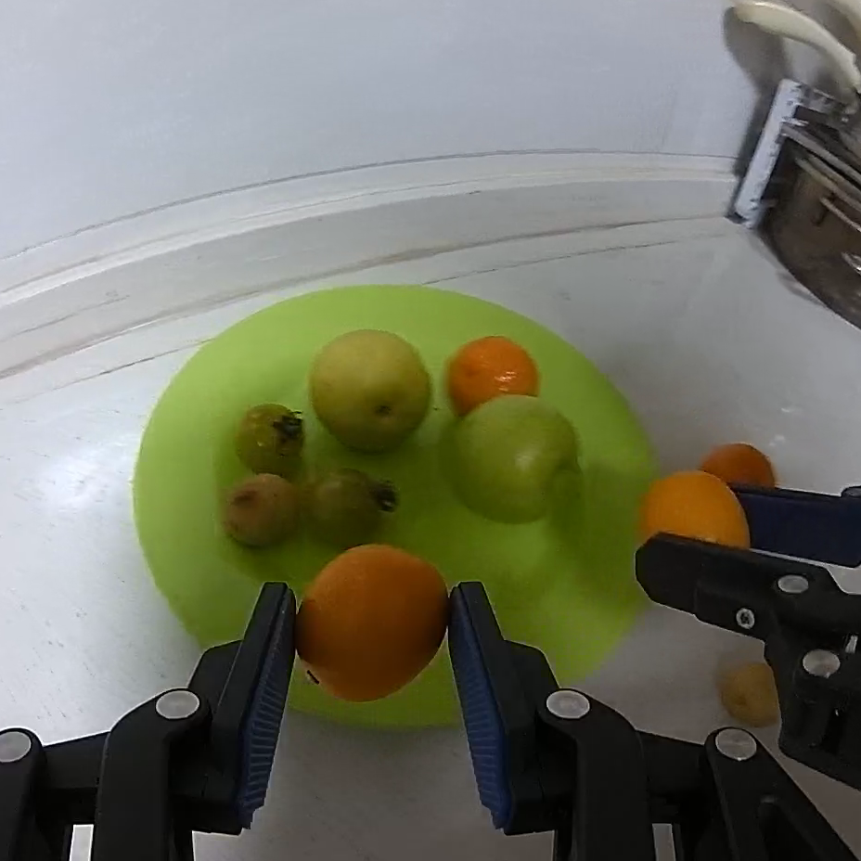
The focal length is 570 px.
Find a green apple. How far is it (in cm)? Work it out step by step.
Position in the image: (514, 445)
Endpoints: (472, 509), (546, 403)
Size in the image = √((546 - 472)² + (509 - 403)²) = 129 px
Actual size ≈ 4.8 cm
Depth = focal length · actual size / size in the image = 570 · 4.8 / 129 = 21.2 cm
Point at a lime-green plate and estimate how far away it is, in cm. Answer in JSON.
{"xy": [560, 575], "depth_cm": 20.7}
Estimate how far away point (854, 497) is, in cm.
11.0
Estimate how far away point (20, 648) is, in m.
0.184
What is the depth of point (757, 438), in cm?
27.4
